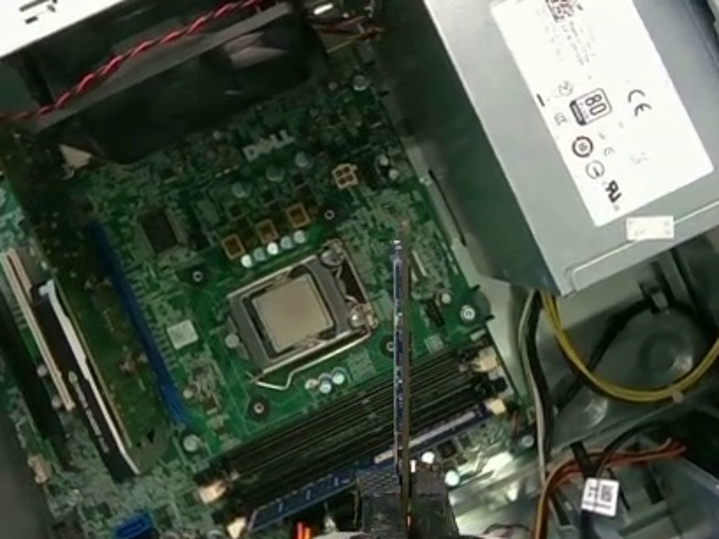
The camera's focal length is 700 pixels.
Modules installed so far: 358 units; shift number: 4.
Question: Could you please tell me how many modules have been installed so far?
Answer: 358 units

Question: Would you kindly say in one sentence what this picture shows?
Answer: It shows the inside of a desktop computer, with a gripper holding a thin module over the circuit board.

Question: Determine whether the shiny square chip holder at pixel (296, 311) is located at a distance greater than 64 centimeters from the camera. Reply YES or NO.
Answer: NO

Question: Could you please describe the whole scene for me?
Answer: The camera looks down into an opened desktop computer, with a green circuit board holding a square metal processor in its socket. A gray metal power supply with a white label sits at the upper right, with yellow, orange and black cables below it. At the bottom, a dark gripper holds a thin stick-like module edge-on above the board.

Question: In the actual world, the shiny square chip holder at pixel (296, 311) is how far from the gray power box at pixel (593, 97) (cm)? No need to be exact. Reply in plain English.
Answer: Straight-line distance, the shiny square chip holder at pixel (296, 311) to the gray power box at pixel (593, 97): 19 centimeters.

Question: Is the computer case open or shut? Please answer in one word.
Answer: Open

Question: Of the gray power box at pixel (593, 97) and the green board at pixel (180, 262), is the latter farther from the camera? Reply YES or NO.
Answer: YES

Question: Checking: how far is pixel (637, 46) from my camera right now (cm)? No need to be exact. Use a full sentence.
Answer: From where the picture was taken, pixel (637, 46) is about 22 centimeters away.

